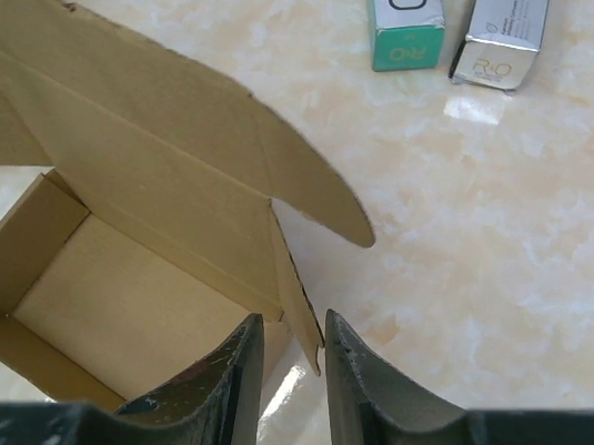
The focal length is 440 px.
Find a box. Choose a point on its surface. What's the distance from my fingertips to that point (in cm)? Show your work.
Where the fingertips would meet: pixel (294, 323), depth ≈ 14.9 cm
Box: pixel (408, 24), depth ≈ 29.1 cm
Forward = object depth - fingertip depth = 29.1 - 14.9 = 14.2 cm
Right of the fingertips ≈ 7.3 cm
Down from the fingertips ≈ -18.2 cm
Straight-line distance = √(forward² + right² + down²) = √(14.2² + 7.3² + (-18.2)²) = 24.2 cm
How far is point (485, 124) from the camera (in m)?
0.308
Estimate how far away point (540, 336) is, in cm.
26.1
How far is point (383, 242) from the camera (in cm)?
28.8
